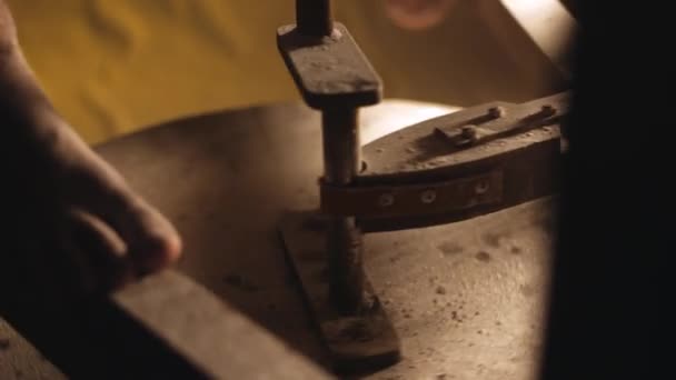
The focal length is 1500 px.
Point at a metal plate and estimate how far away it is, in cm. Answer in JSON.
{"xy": [331, 326], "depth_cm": 103.9}
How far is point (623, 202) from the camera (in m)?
0.688
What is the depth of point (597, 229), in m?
0.696
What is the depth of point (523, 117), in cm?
101.1
